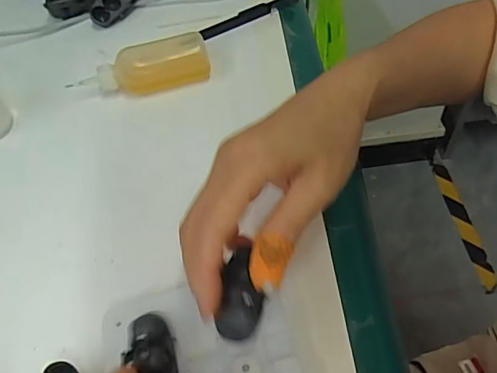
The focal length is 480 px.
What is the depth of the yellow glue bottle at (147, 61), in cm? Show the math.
Edges: (68, 88), (208, 54)
Physical size ≈ 11.7 cm
Size in the image = √((208 - 68)² + (88 - 54)²) = 144 px
Depth = focal length × physical size / size in the image = 480 × 11.7 / 144 = 39.0 cm
